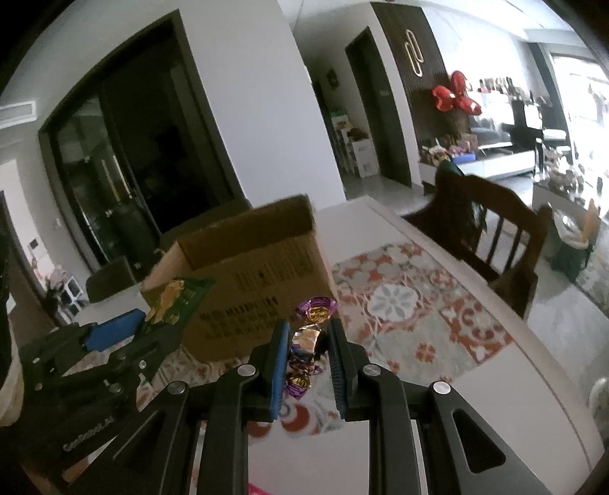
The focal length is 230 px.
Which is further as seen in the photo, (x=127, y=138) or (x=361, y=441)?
(x=127, y=138)

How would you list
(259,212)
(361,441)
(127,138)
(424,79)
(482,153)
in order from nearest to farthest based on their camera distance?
(361,441) < (259,212) < (127,138) < (424,79) < (482,153)

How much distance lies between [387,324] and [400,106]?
2.539 meters

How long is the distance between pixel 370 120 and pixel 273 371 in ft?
11.620

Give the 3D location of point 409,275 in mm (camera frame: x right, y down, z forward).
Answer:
(157, 21, 341)

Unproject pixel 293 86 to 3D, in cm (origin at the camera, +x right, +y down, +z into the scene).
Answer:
(-8.4, -100.5, 106.9)

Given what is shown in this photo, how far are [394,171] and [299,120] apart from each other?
2172mm

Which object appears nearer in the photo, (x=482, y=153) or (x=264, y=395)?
(x=264, y=395)

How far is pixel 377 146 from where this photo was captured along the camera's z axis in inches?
118.90

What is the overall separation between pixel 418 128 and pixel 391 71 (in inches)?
27.43

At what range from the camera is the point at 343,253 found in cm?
45.0

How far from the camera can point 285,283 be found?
0.236 m

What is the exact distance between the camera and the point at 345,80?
2.745 meters

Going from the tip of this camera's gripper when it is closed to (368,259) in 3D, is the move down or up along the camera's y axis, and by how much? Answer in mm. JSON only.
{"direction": "up", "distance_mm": 41}

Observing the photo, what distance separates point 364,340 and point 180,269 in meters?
0.295

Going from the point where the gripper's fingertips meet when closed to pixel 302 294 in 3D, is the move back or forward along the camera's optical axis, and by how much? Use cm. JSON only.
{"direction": "forward", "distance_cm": 11.7}

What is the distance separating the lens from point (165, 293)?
16.2 cm

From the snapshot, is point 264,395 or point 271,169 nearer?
point 264,395

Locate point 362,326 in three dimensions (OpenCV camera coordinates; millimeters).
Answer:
(71, 84, 292)

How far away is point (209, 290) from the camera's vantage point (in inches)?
9.25

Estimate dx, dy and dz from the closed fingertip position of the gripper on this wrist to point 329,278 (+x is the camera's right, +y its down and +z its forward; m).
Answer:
(0.022, -0.019, 0.123)

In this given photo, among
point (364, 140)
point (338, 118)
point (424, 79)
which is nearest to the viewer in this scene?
point (424, 79)

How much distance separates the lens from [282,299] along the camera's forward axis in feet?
0.813

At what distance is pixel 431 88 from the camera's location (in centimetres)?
167.5

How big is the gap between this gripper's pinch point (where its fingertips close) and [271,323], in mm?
148

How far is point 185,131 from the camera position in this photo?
1247mm

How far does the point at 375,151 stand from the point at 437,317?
136.02 inches
